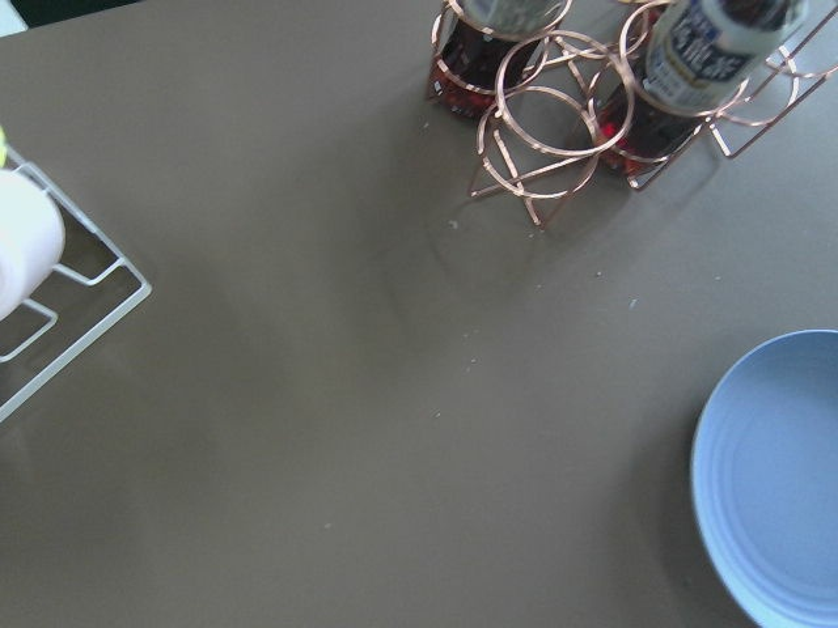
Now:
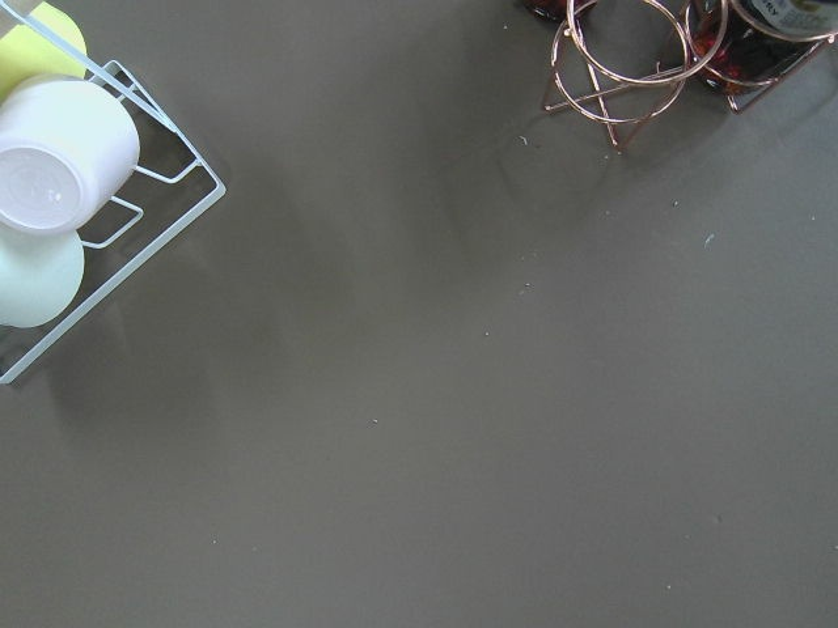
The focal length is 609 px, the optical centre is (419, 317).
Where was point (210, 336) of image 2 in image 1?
[136, 448]
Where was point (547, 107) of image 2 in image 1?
[474, 193]
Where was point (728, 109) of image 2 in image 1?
[630, 188]
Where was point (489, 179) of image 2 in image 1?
[425, 262]
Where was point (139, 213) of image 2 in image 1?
[52, 319]
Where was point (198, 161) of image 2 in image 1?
[120, 261]
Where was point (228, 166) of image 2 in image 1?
[153, 265]
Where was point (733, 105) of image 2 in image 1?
[634, 184]
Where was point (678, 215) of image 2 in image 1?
[603, 283]
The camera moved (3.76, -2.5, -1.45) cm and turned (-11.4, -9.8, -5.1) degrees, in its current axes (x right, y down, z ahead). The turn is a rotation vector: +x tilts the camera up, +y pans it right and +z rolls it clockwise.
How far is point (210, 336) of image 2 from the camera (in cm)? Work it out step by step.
Same point in image 1: (136, 448)
Lens distortion: small
Without the rotation = (136, 448) rotated by (11.4, 9.8, 5.1) degrees = (254, 302)
Disparity in x = 254 - 210 = 44 px
Pixels from centre = 254 - 419 = -165 px
Depth = (focal length × move right - pixels from centre × move ahead) / disparity = (609 × 3.76 - (-165) × (-1.45)) / 44 = (2289.84 - 239.25) / 44 = 2050.59 / 44 = 46.6 cm
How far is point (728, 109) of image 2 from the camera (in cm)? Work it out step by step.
Same point in image 1: (630, 188)
Lens distortion: small
Without the rotation = (630, 188) rotated by (11.4, 9.8, 5.1) degrees = (793, 65)
Disparity in x = 793 - 728 = 65 px
Pixels from centre = 793 - 419 = 374 px
Depth = (focal length × move right - pixels from centre × move ahead) / disparity = (609 × 3.76 - 374 × (-1.45)) / 65 = (2289.84 - (-542.3)) / 65 = 2832.14 / 65 = 43.6 cm
